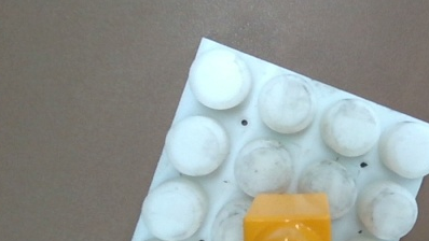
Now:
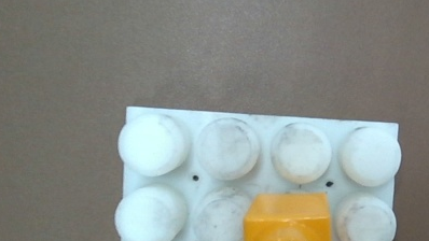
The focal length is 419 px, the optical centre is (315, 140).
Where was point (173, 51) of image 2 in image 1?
[255, 2]
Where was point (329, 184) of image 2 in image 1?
[363, 165]
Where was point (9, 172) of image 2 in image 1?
[72, 69]
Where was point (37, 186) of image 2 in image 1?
[94, 90]
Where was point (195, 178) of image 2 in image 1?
[244, 122]
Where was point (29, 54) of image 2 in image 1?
out of view
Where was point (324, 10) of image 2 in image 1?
[401, 6]
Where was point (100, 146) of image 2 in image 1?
[164, 70]
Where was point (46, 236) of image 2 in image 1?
[90, 138]
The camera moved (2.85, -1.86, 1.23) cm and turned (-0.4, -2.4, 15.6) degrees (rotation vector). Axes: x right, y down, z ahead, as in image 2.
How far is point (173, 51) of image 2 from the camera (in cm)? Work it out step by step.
Match in image 1: (255, 2)
Lens distortion: small
With the camera's turn undone = (255, 2) rotated by (0.4, 2.4, -15.6) degrees = (237, 19)
Parallax in x = 237 - 173 = 64 px
Pixels from centre = 237 - 315 = -78 px
Depth = (focal length · move right - pixels from centre · move ahead) / parallax = (419 · 2.85 - (-78) · 1.23) / 64 = (1194.15 - (-95.94)) / 64 = 1290.09 / 64 = 20.2 cm
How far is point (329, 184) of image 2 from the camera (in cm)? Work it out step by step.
Match in image 1: (363, 165)
Lens distortion: small
With the camera's turn undone = (363, 165) rotated by (0.4, 2.4, -15.6) degrees = (385, 146)
Parallax in x = 385 - 329 = 56 px
Pixels from centre = 385 - 315 = 70 px
Depth = (focal length · move right - pixels from centre · move ahead) / parallax = (419 · 2.85 - 70 · 1.23) / 56 = (1194.15 - 86.1) / 56 = 1108.05 / 56 = 19.8 cm
